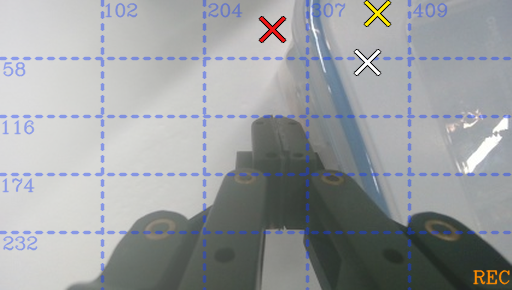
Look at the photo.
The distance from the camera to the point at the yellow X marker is 5.6 inches.
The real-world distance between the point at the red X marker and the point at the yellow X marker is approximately 2.3 inches.
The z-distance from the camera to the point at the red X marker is 5.3 inches.
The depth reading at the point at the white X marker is 5.5 inches.
